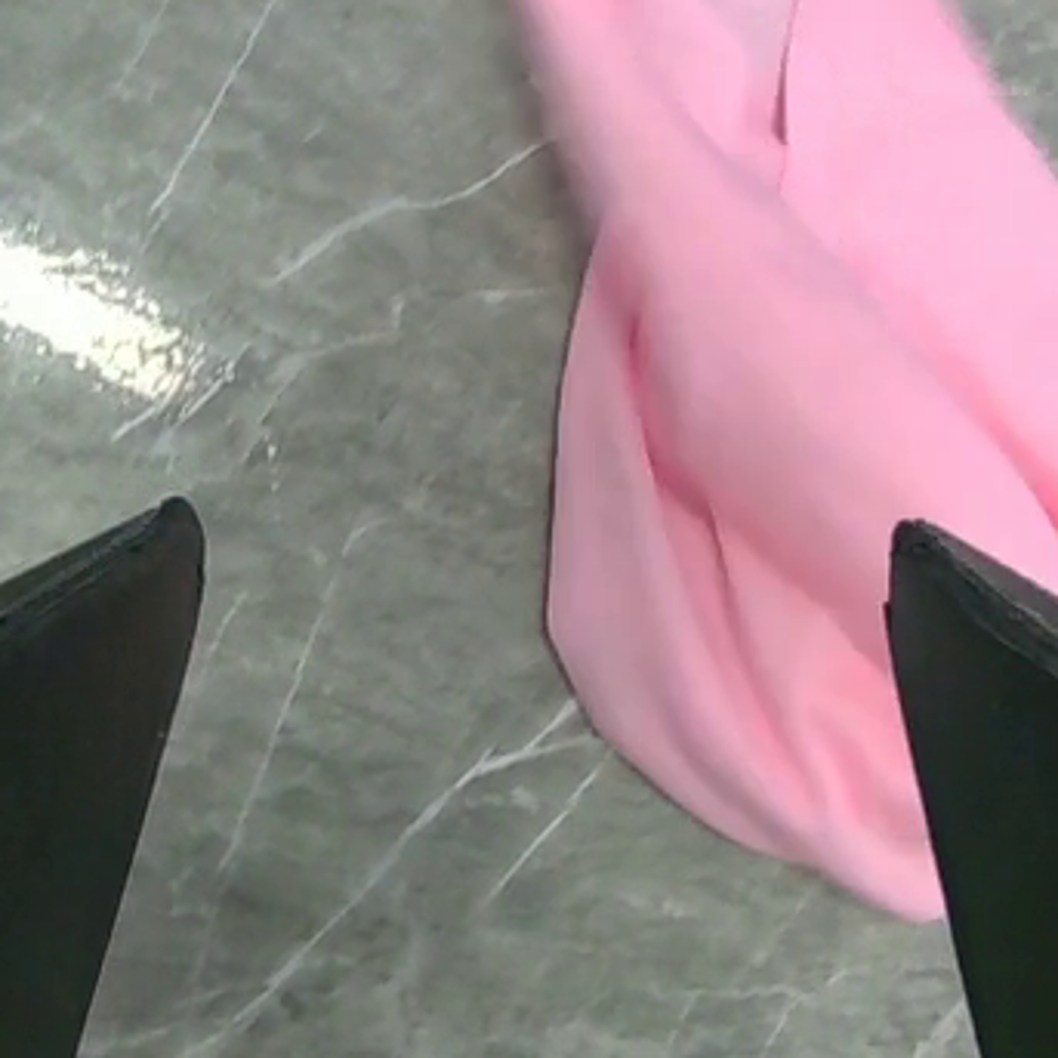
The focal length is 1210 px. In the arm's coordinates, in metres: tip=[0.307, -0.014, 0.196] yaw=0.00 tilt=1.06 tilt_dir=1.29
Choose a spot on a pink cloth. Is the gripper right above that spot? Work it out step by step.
Pink cloth: pixel (855, 316)
Going straight down, the gripper lands at: (257, 535)
Gap right in the picture ≈ 0.144 m
Gap up in the picture ≈ 0.060 m
Picture right, in the arm's axes = (cos(yaw), sin(yaw)) = (cos(0.00), sin(0.00)) = (1.000, 0.000)
Picture up, in the arm's axes = (-sin(yaw), cos(yaw)) = (0.000, 1.000)
Move = gap right * picture right + gap up * picture up = 0.144 * (1.000, 0.000) + 0.060 * (0.000, 1.000) = (0.144, 0.060) m
Target = tip + move = (0.307, -0.014) + (0.144, 0.060) = (0.451, 0.046) m
Length of the move = sqrt(0.144^2 + 0.060^2) = 0.156 m
Lined up (within 0.02 m)? 0.156 >= 0.02, so no
